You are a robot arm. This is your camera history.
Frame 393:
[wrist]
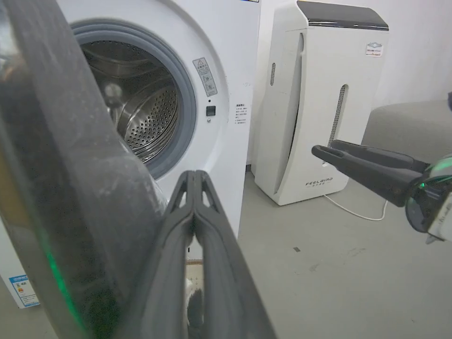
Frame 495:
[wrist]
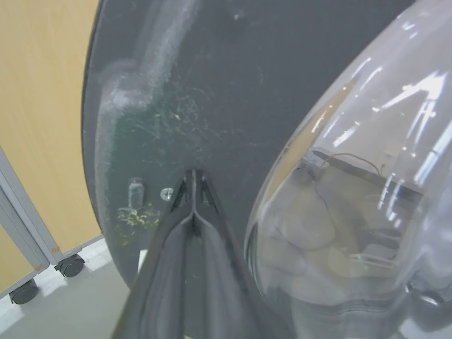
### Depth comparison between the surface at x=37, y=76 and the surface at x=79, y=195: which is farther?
surface at x=79, y=195

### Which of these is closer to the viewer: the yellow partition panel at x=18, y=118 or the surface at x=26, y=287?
yellow partition panel at x=18, y=118

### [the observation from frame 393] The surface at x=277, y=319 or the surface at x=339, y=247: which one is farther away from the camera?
surface at x=339, y=247

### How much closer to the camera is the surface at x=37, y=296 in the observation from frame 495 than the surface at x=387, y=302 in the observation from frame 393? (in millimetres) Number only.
97

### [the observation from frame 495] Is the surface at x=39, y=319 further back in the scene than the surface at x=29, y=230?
Yes.

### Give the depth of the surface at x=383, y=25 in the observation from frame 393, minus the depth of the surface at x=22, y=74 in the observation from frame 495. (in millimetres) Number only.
486

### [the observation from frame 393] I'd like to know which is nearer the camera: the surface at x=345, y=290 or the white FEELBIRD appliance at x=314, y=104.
surface at x=345, y=290

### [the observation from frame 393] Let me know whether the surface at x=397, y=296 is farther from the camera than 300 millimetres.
Yes.

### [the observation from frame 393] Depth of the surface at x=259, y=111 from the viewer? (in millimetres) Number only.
1098

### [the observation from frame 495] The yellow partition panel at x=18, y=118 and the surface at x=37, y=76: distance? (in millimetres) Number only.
78

